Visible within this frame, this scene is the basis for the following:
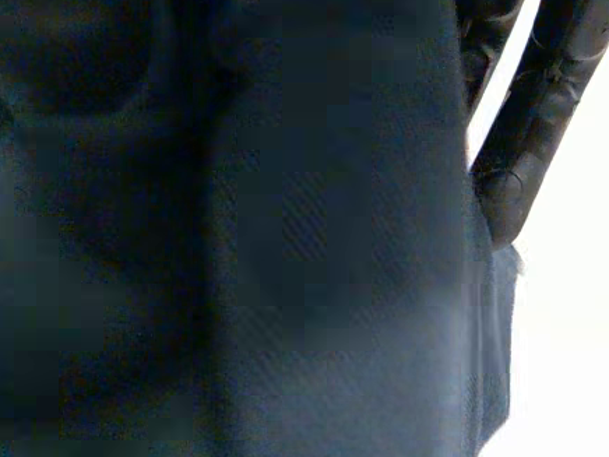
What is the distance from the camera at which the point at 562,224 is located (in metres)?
0.540

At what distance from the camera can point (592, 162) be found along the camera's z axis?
20.71 inches

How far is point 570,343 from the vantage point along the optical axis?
465 millimetres

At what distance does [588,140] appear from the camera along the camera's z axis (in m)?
0.529

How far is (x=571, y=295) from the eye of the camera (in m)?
0.531

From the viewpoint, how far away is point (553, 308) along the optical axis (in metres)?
0.532

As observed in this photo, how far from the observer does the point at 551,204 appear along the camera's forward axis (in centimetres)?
54.7
